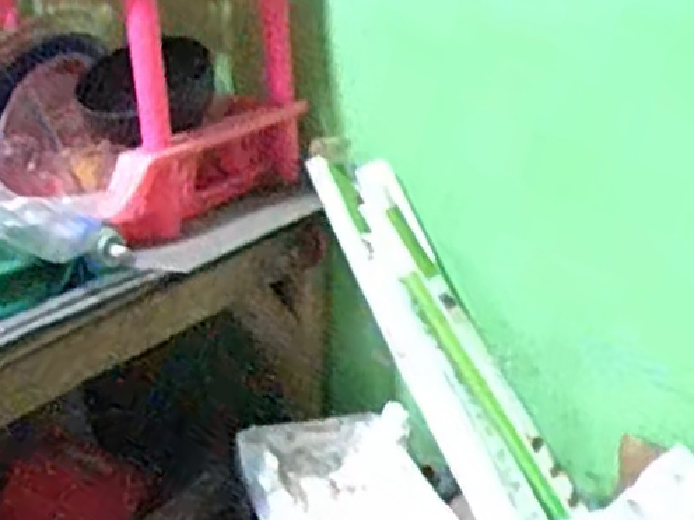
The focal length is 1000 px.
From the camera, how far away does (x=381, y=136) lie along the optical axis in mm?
1100

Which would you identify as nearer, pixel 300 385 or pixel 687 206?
pixel 687 206

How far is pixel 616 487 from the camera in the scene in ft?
3.643

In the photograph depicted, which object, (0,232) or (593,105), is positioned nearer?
(0,232)

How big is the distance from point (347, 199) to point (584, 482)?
1.349ft

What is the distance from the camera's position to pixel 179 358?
99.7 centimetres

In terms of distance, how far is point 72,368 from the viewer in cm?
86.4

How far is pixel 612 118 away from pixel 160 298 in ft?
1.591

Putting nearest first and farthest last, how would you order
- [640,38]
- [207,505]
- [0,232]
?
[0,232], [640,38], [207,505]

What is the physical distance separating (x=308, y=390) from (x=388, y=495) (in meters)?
0.186

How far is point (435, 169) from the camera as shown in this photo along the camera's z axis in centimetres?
109.1

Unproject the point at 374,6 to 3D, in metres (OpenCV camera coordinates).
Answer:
(0.028, -0.270, 1.070)

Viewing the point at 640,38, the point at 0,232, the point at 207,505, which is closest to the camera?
the point at 0,232

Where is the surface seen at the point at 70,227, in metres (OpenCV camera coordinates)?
(-0.238, -0.028, 0.842)

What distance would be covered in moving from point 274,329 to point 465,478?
10.17 inches

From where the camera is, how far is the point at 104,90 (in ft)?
3.455

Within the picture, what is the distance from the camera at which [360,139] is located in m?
1.127

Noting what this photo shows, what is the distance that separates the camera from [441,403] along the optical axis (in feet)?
3.428

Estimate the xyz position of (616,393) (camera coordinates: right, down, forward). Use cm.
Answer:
(28.7, 14.4, 109.3)

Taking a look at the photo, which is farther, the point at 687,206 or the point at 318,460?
the point at 318,460

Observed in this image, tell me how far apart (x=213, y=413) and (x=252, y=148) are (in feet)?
0.965

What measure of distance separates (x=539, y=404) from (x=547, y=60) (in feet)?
1.238

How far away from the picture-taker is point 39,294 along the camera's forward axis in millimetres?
840
